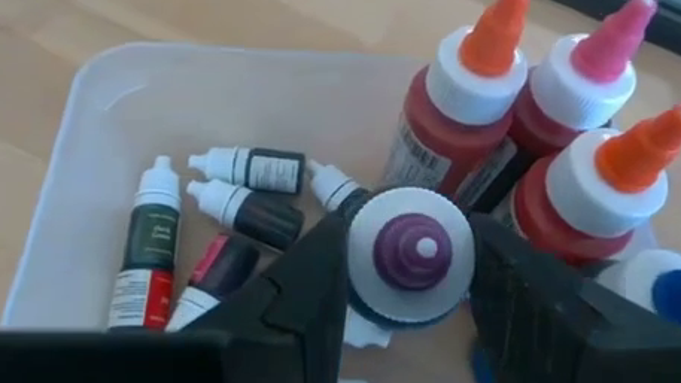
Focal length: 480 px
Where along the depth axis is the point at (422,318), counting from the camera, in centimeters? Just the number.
10

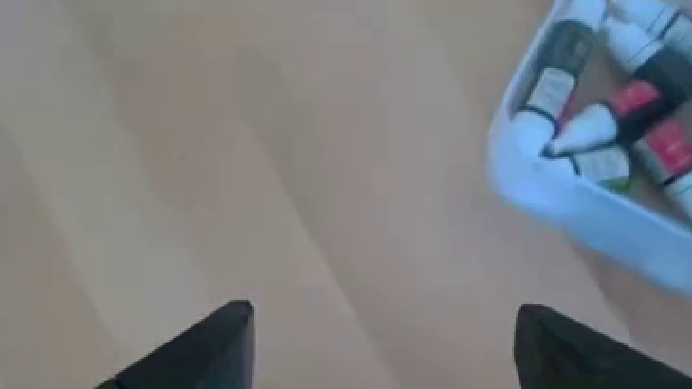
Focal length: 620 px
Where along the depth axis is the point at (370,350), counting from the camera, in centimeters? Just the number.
25

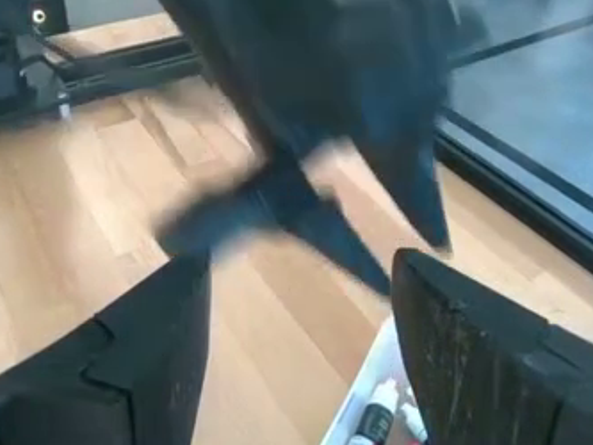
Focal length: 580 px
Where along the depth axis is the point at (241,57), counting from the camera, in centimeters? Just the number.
22

